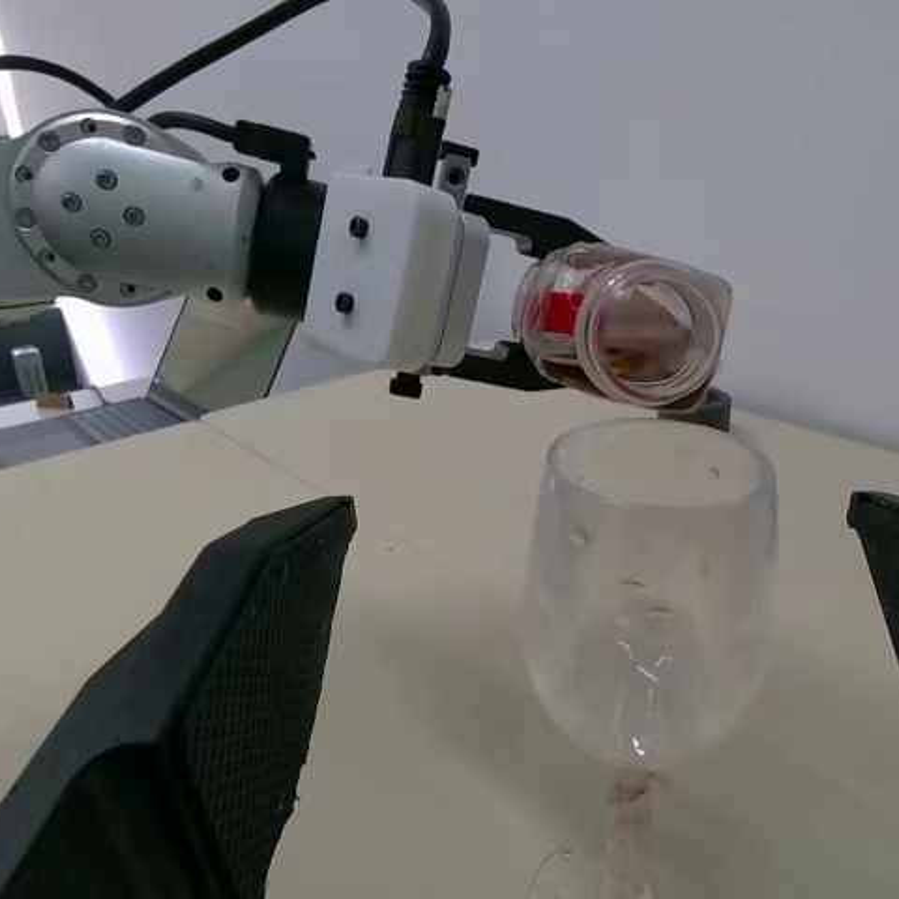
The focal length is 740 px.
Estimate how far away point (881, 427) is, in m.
0.623
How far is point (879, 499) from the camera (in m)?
0.097
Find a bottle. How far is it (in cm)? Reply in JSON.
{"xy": [624, 326], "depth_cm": 20.9}
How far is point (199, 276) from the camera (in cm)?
22.4
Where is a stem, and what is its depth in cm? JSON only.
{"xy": [628, 856], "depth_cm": 27.0}
